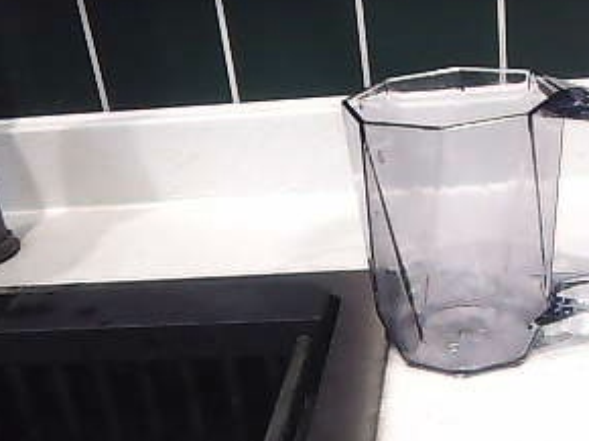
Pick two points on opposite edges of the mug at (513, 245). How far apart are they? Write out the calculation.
Actual size: about 10.9 cm
Opposite edges: (484, 70), (530, 346)
Size in the image = sqrt((530 - 484)^2 + (346 - 70)^2) = 280 px
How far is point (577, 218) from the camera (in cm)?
48.0
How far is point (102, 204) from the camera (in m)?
0.553
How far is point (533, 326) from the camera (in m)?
0.354
